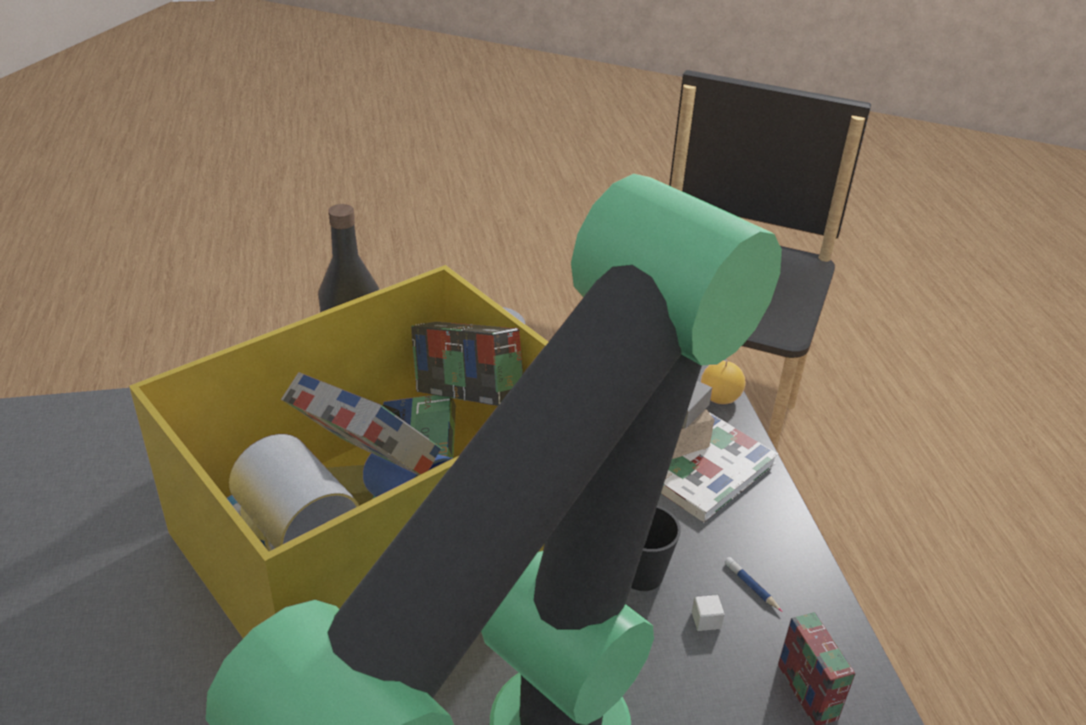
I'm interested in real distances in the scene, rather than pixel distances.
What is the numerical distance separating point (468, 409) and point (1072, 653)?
1518mm

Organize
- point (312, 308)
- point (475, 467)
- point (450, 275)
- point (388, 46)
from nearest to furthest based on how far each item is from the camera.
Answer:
point (475, 467) → point (450, 275) → point (312, 308) → point (388, 46)

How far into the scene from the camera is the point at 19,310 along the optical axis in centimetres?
293.9

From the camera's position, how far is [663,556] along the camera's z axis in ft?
3.626

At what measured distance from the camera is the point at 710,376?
1.391m

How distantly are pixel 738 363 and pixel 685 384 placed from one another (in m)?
2.156

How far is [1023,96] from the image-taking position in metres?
4.041

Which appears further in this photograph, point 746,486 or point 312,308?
point 312,308

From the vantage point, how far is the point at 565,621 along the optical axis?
0.844 metres

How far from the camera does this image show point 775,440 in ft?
7.566

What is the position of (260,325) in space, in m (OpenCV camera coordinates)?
(-0.809, -0.106, 2.923)

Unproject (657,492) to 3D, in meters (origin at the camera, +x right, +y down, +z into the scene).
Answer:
(0.090, 0.102, 0.801)

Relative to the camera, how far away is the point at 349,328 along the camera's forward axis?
1.206 meters

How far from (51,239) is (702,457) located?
268.0cm

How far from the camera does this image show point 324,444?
4.187 feet

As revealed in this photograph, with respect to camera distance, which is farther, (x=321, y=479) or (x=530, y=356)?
(x=530, y=356)

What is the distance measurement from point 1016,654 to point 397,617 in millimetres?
1893
